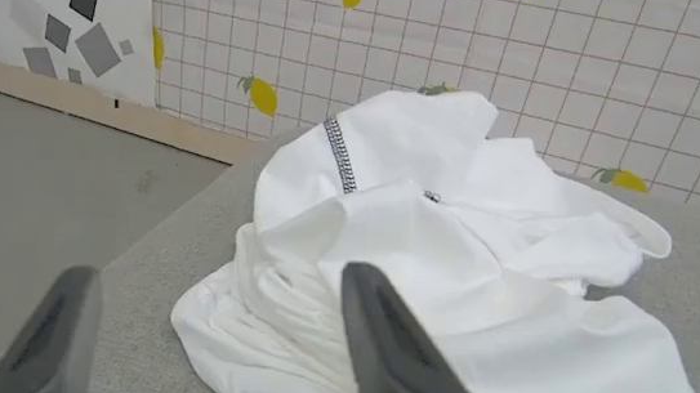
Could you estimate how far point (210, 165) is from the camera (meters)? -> About 1.234 m
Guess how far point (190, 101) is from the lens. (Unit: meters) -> About 1.211 m
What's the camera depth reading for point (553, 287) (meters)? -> About 0.267 m
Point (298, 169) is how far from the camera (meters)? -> About 0.360 m
